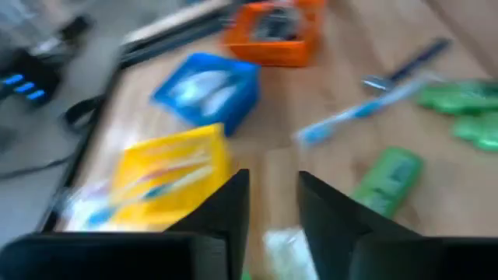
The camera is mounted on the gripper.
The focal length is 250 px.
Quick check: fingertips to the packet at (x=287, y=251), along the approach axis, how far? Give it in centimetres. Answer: Approx. 9.9 cm.
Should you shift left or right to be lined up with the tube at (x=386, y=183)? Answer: Right.
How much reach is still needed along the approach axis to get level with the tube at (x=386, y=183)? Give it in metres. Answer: Approx. 0.110 m.
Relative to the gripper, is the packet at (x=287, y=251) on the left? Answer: No.
